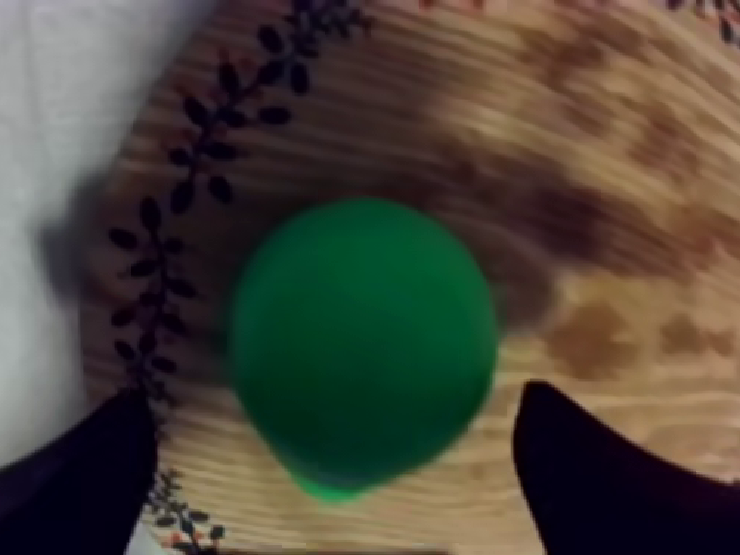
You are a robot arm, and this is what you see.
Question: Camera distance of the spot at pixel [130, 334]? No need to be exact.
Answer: roughly 0.15 meters

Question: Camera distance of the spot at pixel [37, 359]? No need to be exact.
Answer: roughly 0.15 meters

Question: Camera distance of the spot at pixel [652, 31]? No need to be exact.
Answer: roughly 0.14 meters

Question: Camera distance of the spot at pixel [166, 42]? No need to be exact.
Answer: roughly 0.13 meters

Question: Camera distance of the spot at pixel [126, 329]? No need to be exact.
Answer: roughly 0.15 meters

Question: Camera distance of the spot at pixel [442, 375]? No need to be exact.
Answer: roughly 0.11 meters

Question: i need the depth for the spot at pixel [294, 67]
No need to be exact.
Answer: roughly 0.13 meters

